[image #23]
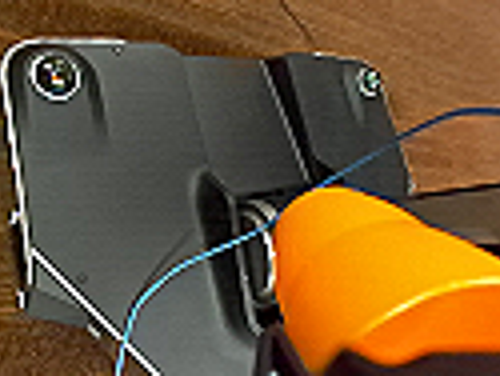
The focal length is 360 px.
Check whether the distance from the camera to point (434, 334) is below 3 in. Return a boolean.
false
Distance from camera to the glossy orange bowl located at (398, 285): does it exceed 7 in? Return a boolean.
false
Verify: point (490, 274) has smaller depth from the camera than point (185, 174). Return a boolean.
true
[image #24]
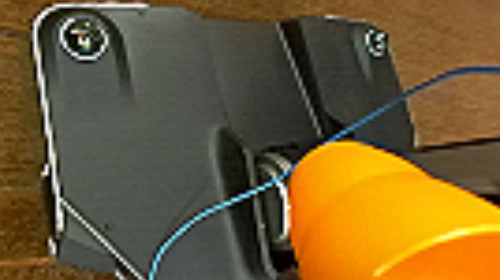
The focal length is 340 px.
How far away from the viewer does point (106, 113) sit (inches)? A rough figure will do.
16 in
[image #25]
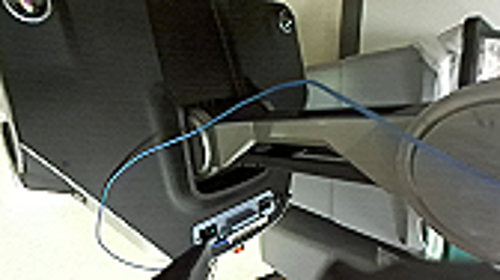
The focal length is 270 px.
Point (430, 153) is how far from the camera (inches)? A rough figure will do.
8 in
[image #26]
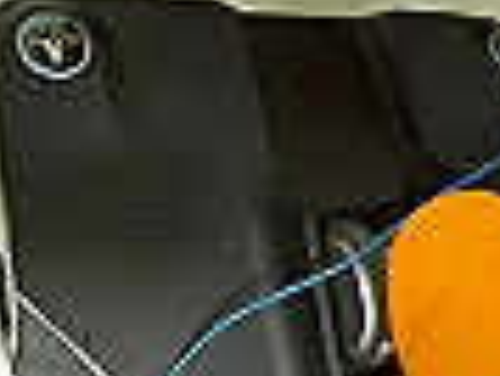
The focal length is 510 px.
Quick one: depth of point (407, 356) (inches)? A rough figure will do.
5 in
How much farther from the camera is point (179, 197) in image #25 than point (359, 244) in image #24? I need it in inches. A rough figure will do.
14 in
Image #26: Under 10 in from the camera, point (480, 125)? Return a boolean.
false
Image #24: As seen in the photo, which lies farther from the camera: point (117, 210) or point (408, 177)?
point (117, 210)
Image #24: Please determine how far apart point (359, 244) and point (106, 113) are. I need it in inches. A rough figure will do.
14 in
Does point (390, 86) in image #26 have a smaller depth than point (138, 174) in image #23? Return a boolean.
false
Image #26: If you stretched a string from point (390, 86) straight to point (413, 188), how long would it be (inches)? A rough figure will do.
5 in
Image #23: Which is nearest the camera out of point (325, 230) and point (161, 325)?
point (325, 230)
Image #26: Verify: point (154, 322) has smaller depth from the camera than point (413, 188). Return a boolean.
true
